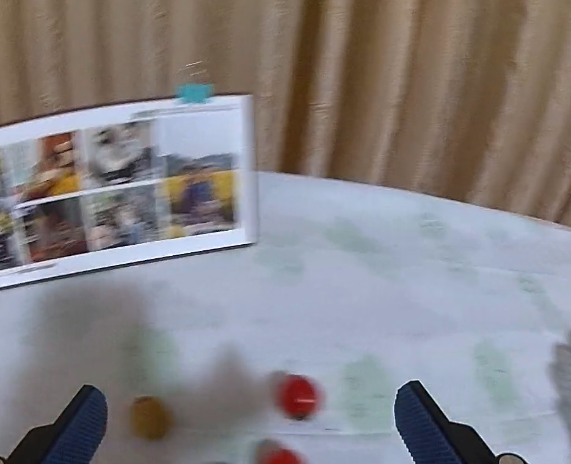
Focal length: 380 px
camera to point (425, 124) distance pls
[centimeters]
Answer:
76 cm
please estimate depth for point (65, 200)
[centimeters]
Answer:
28 cm
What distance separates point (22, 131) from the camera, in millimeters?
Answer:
243 mm
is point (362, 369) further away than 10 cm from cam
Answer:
Yes
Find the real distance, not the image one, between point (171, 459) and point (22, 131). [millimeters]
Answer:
270 mm
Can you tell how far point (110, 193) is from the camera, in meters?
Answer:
0.29 m
